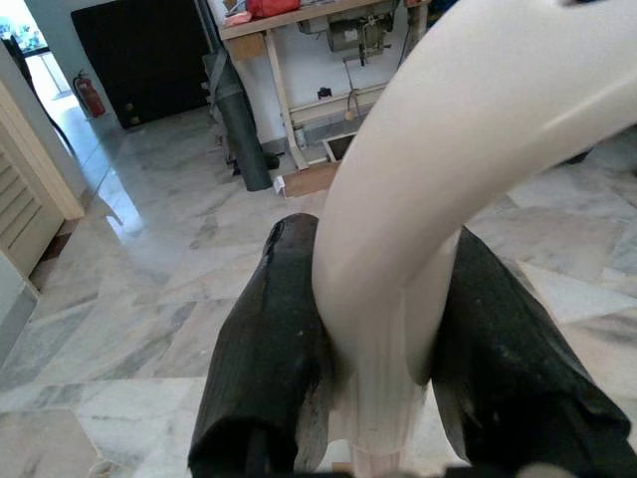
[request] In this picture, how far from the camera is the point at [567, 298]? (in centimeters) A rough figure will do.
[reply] It's about 105cm away.
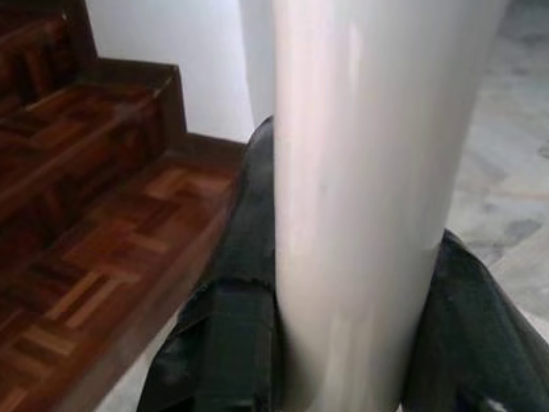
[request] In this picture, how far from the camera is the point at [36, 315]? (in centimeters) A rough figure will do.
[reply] It's about 93cm away.
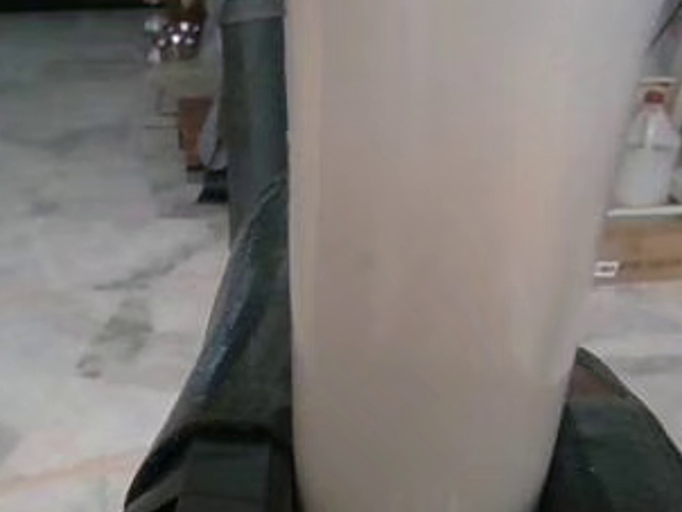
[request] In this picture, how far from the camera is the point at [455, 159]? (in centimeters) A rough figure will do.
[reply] It's about 6cm away.
